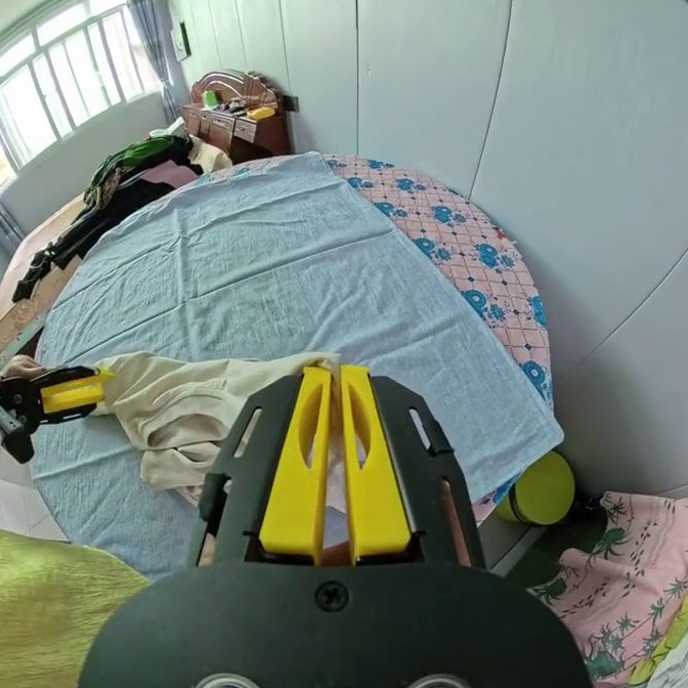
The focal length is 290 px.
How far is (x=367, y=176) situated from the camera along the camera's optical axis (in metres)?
0.983

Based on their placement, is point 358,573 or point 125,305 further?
point 125,305

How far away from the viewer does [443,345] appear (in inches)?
22.31

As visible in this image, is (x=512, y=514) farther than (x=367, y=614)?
Yes

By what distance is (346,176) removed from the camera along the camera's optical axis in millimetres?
982

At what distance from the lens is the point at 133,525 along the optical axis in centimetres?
37.0

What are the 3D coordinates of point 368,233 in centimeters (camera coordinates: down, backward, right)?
(-30.6, -76.8, 6.7)

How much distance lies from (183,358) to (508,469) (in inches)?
26.90

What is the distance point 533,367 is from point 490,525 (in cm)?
112.9

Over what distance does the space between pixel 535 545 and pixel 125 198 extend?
3.220m

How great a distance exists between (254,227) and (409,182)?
57.9cm

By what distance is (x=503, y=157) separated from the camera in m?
0.715

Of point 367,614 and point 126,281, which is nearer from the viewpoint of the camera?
point 367,614

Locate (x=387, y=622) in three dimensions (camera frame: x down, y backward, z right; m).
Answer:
(0.050, -0.035, 0.008)

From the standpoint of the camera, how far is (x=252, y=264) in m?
0.717

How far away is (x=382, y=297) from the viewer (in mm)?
642

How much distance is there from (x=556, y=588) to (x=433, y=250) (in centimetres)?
122.3

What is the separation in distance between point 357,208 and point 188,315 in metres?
0.582

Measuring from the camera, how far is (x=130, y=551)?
342 mm

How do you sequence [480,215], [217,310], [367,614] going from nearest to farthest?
[367,614] < [217,310] < [480,215]

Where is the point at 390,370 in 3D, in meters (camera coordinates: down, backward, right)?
(0.049, -0.541, 0.089)

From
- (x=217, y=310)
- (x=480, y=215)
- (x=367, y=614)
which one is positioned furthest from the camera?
(x=480, y=215)

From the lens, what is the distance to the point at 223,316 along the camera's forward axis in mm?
624
